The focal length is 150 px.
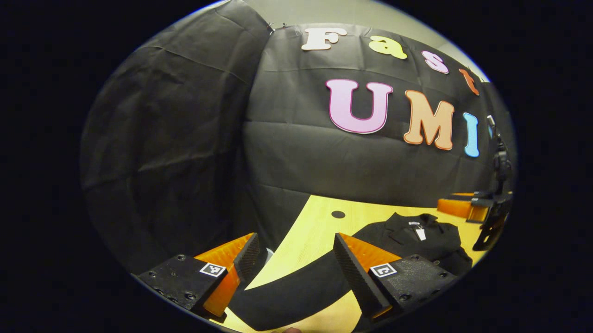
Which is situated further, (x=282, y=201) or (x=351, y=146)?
(x=282, y=201)

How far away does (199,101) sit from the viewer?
360 millimetres

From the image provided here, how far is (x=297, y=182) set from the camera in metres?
0.713

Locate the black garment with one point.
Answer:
(417,238)

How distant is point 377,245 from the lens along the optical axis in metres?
0.299

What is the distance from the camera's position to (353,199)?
64.9cm

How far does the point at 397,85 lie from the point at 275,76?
644mm

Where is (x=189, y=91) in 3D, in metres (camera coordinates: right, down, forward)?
(-0.336, -0.275, 0.304)

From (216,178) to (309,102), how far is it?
581 mm

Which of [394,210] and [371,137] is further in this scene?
[371,137]

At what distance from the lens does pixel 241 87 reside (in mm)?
568

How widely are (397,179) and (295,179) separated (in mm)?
499

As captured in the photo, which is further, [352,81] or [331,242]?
[352,81]

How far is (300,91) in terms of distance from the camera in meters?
0.646

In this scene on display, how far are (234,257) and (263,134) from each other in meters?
0.702

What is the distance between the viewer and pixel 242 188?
764 millimetres

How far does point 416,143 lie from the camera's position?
49.8 centimetres

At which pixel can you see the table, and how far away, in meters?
(315, 226), 0.418 meters

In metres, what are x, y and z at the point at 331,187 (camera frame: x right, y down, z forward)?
(0.166, 0.101, 0.669)
